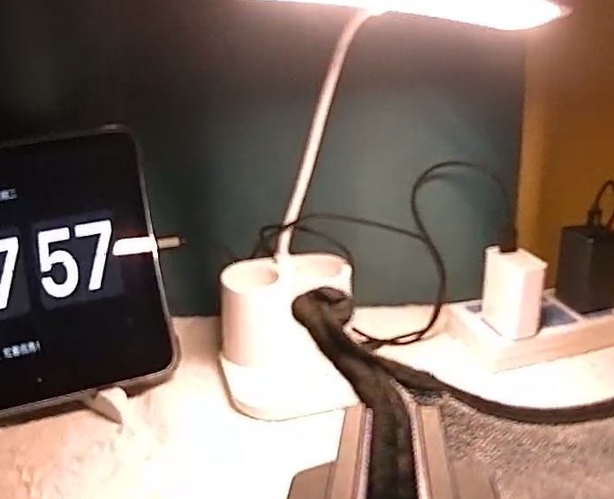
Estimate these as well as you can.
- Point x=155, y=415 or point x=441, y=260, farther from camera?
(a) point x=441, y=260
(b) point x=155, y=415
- a
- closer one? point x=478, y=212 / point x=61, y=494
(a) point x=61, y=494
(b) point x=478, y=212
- a
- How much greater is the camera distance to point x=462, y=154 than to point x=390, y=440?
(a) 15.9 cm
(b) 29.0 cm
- b
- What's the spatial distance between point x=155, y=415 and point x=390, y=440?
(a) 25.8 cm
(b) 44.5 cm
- a
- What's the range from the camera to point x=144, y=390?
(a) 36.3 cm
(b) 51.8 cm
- a
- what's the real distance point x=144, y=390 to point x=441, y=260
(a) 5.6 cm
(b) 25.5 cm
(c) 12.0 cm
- b
